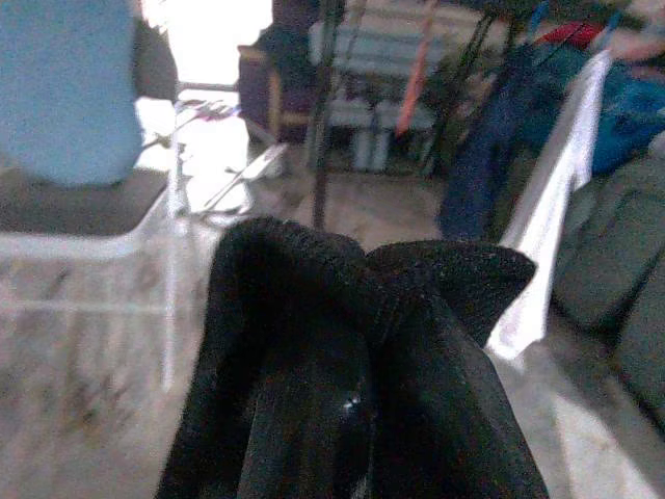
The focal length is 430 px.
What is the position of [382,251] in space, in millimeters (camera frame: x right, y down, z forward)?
(9, 0, 77)

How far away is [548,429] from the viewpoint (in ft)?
3.236

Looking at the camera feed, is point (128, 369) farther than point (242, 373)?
Yes

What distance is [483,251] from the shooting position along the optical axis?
0.085 metres

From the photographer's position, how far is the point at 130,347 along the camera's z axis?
1.037 meters

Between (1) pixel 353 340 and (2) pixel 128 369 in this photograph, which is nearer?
(1) pixel 353 340

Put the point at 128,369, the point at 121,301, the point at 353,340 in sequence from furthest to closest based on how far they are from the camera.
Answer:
the point at 121,301 → the point at 128,369 → the point at 353,340

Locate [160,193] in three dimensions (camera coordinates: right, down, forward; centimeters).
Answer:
(-37.6, -11.9, 90.3)

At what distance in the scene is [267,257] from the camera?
76 millimetres

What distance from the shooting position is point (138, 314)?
3.712 feet

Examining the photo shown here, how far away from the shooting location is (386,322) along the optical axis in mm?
64

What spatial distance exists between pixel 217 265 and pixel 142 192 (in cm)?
90.3

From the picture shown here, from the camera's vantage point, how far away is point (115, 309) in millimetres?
1130

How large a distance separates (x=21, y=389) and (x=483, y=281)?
1.124 metres

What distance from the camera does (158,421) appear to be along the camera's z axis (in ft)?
2.922

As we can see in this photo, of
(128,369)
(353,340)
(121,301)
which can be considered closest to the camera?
(353,340)

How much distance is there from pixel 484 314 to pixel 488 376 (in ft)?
0.097

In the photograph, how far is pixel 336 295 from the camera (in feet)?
0.220

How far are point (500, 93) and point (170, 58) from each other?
677mm

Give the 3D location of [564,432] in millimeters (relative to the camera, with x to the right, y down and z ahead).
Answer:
(535, 429, 984)

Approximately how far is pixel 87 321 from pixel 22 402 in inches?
9.62

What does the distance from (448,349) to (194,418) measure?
1.87 inches
